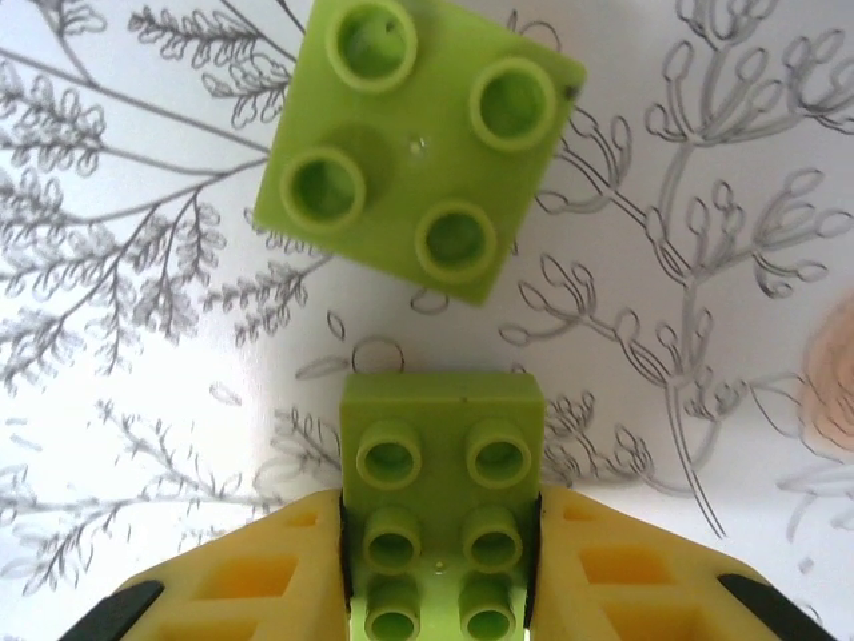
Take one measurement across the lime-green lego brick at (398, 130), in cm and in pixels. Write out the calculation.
Physical size ≈ 3.1 cm
Edge pixels: (289, 90), (539, 182)
Apparent size = √((539 - 289)² + (182 - 90)²) = 266 px
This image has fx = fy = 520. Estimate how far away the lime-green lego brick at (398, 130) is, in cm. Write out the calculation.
Distance from the camera = focal length · physical size / apparent size = 520 · 3.1 / 266 = 6.1 cm
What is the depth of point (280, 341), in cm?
8.9
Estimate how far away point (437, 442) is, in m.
0.08
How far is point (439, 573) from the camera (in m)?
0.09
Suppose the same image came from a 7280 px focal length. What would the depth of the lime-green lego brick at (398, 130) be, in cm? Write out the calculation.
Distance from the camera = focal length · physical size / apparent size = 7280 · 3.1 / 266 = 84.8 cm
